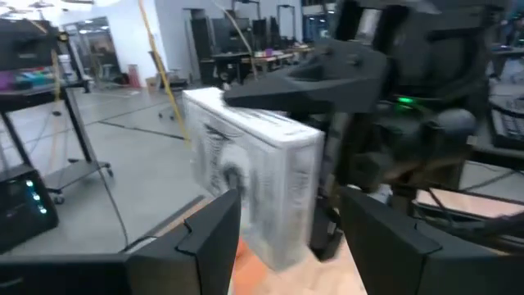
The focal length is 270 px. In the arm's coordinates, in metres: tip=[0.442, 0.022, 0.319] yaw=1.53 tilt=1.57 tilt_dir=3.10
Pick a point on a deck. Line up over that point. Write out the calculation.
Deck: at (262, 180)
Going straight down, the gripper lands at: (288, 196)
Error right in the picture ≈ -0.011 m
Error up in the picture ≈ 0.006 m
Picture right, in the arm's axes = (cos(yaw), sin(yaw)) = (cos(1.53), sin(1.53)) = (0.041, 0.999)
Picture up, in the arm's axes = (-sin(yaw), cos(yaw)) = (-0.999, 0.041)
Move = error right · picture right + error up · picture up = -0.011 · (0.041, 0.999) + 0.006 · (-0.999, 0.041) = (-0.006, -0.011) m
New position = tip + move = (0.442, 0.022) + (-0.006, -0.011) = (0.436, 0.011) m
Length of the move = √((-0.006)² + (-0.011)²) = 0.013 m
Already lined up (within 0.02 m)? 0.013 < 0.02, so yes
